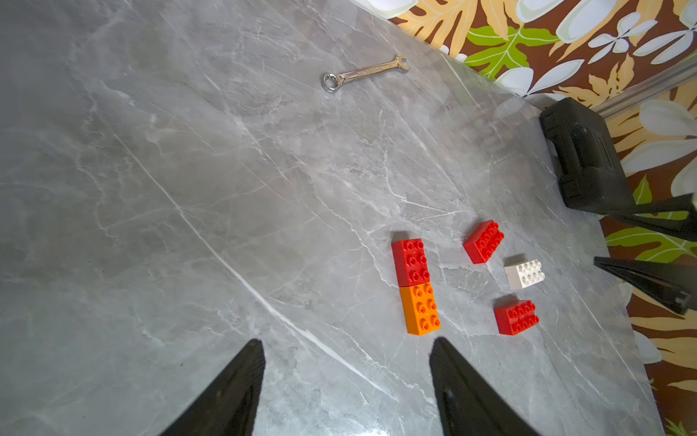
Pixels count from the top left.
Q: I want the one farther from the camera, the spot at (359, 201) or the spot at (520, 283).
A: spot at (520, 283)
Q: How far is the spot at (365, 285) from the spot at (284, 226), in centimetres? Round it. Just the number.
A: 10
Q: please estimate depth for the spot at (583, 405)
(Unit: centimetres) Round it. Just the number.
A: 39
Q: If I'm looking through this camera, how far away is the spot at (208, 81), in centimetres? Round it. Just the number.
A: 25
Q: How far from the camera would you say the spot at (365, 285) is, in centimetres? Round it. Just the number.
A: 27
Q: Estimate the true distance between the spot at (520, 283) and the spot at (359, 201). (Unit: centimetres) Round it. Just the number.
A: 28
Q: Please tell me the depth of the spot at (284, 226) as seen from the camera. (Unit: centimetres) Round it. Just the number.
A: 24
